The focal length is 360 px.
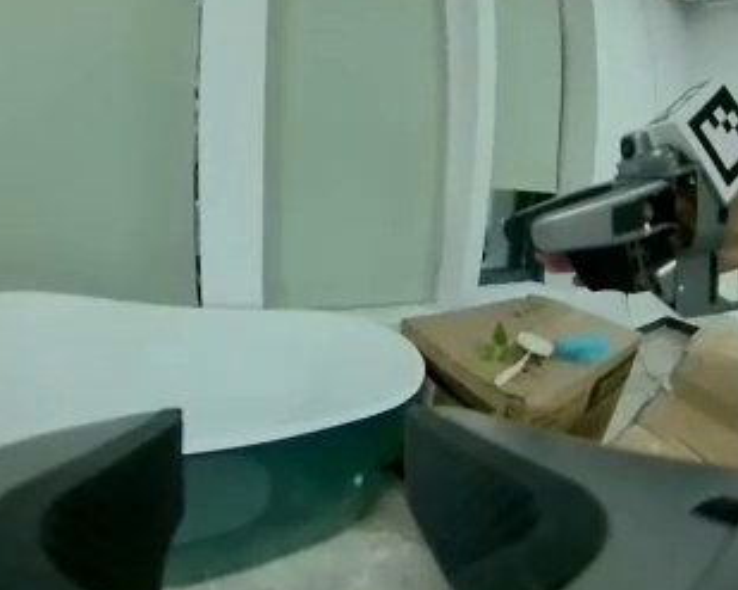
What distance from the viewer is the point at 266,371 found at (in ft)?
3.696

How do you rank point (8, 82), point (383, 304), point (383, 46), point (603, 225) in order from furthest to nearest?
point (383, 304) > point (383, 46) > point (8, 82) > point (603, 225)

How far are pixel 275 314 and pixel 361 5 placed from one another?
1204mm

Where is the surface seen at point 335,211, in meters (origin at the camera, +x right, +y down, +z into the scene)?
(-0.123, -0.316, 1.338)

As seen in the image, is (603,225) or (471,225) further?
(471,225)

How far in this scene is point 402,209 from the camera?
1465 mm

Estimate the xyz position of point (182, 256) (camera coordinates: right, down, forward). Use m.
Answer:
(-0.644, -0.122, 1.141)

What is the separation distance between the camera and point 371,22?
3.798ft

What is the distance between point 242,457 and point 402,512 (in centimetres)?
71.9

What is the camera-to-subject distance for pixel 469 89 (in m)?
1.296

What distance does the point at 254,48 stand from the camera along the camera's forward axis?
3.032 feet

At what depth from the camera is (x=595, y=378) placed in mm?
960

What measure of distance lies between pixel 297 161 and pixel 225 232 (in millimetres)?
376

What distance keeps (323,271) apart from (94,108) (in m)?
1.014

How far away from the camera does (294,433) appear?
64.7cm

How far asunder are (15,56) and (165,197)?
731 millimetres

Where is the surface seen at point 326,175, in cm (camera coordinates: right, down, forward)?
(-15.2, -44.1, 127.5)

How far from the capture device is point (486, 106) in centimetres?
130.2

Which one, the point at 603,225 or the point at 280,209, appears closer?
the point at 603,225

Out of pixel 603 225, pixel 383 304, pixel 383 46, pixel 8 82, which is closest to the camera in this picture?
pixel 603 225

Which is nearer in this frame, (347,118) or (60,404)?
(60,404)

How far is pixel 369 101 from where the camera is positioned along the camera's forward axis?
49.50 inches

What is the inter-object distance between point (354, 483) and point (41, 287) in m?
1.187
